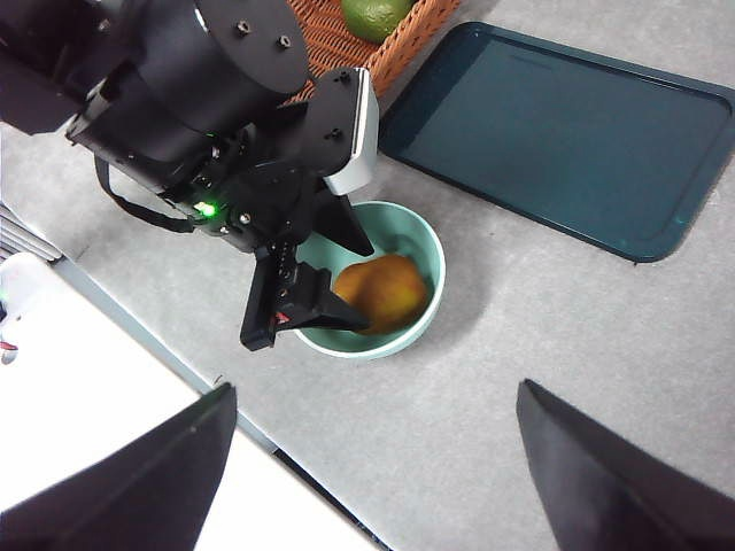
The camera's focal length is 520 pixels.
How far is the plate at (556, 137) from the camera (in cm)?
44.6
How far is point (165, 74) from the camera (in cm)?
19.7
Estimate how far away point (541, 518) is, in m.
0.320
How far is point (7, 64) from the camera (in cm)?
18.8
